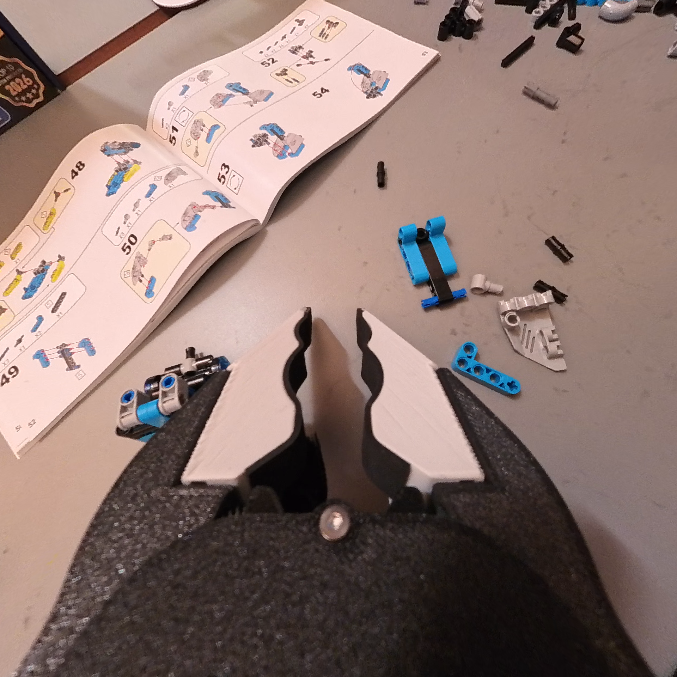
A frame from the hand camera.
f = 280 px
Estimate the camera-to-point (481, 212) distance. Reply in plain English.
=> Roughly 0.171 m.
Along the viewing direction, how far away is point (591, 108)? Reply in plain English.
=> Point (591, 108) sits about 0.183 m away.
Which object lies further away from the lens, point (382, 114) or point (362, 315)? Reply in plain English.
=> I'd go with point (382, 114).
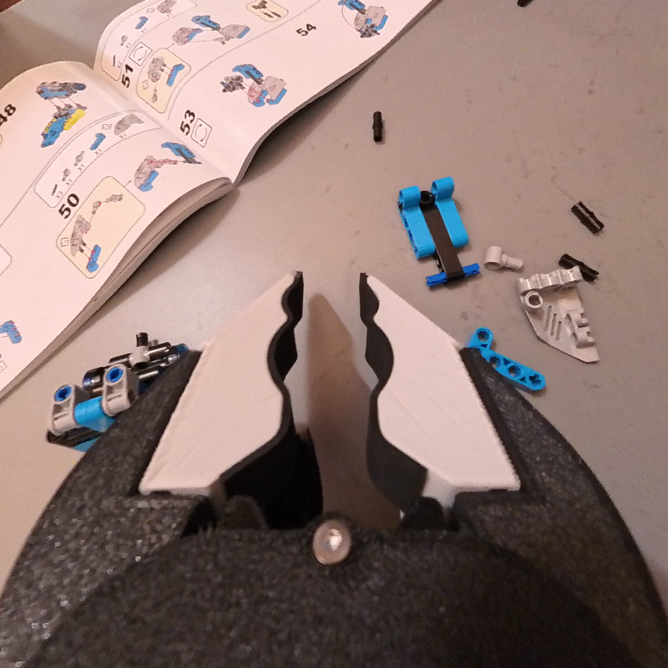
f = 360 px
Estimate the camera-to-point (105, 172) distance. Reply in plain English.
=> Roughly 0.166 m.
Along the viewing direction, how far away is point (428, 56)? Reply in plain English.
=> Point (428, 56) sits about 0.195 m away.
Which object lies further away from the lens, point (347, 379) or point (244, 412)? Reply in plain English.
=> I'd go with point (347, 379).
